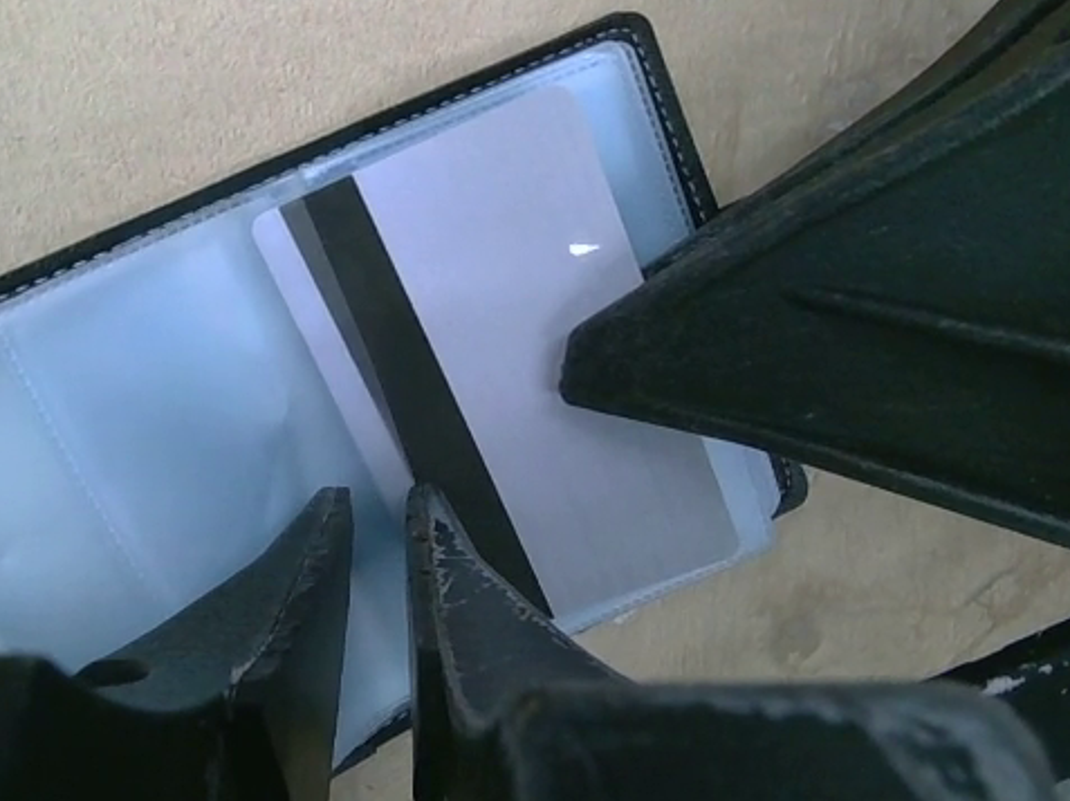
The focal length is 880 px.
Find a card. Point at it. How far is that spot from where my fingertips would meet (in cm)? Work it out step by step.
Where the fingertips would meet: pixel (375, 507), depth ~ 14.8 cm
Card: pixel (530, 295), depth ~ 15.0 cm
Ahead = object depth - fingertip depth = 15.0 - 14.8 = 0.2 cm
Right of the fingertips ~ 2.6 cm
Down from the fingertips ~ -3.6 cm
Straight-line distance = sqrt(ahead**2 + right**2 + down**2) = sqrt(0.2**2 + 2.6**2 + (-3.6)**2) = 4.4 cm
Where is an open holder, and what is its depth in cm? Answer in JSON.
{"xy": [32, 409], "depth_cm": 13.6}
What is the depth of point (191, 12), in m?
0.139
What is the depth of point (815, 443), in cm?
12.5
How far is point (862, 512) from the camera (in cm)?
19.1
